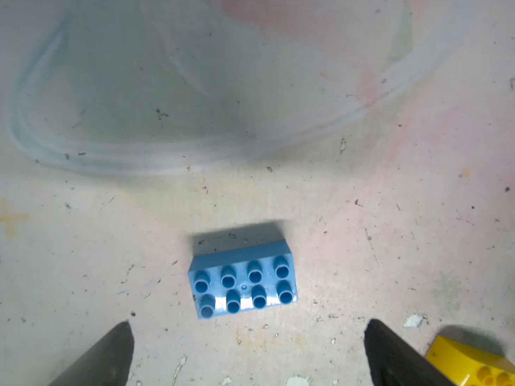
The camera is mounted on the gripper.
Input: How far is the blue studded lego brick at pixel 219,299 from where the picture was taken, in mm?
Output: 148
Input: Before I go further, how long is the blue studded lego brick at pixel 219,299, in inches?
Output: 2.4
